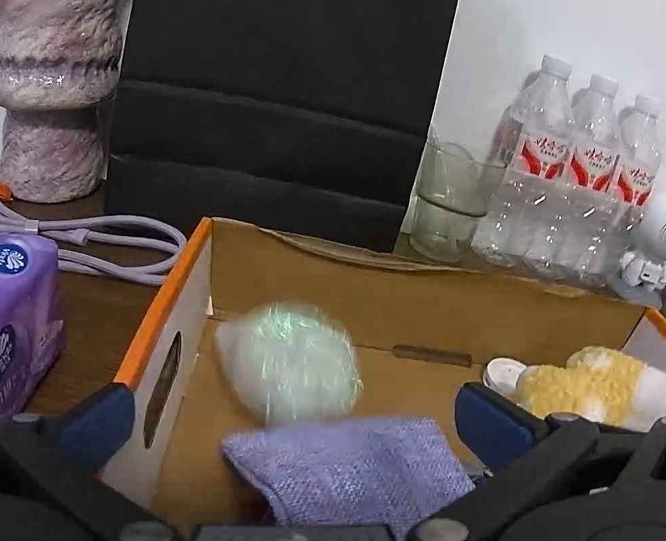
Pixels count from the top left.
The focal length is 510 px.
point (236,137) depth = 39cm
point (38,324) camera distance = 22cm
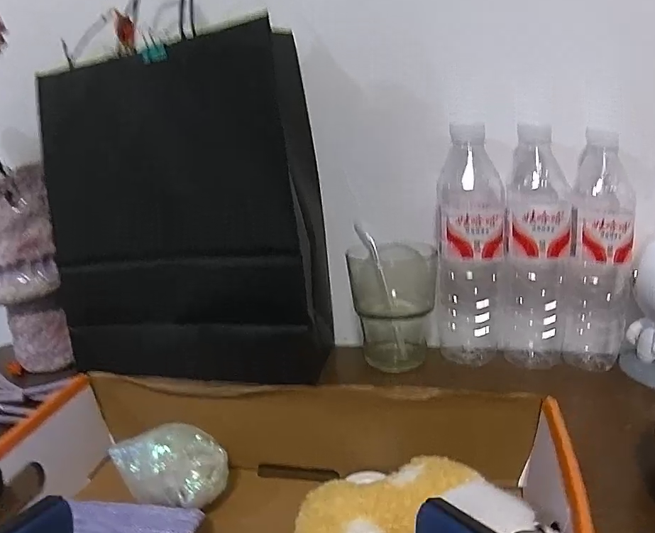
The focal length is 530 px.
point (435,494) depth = 24cm
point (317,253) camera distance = 49cm
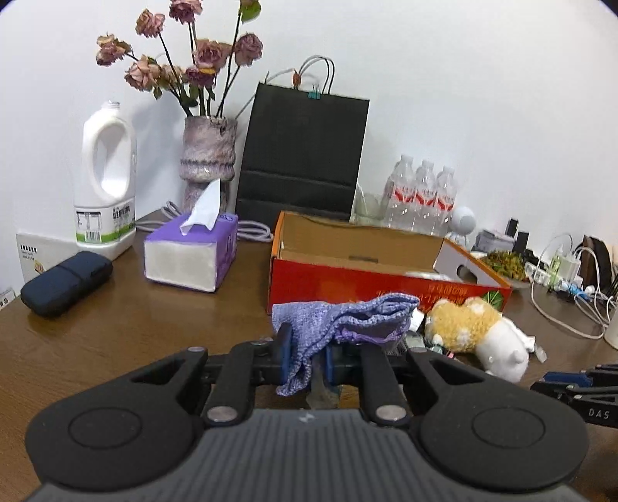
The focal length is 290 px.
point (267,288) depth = 39cm
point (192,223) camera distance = 33cm
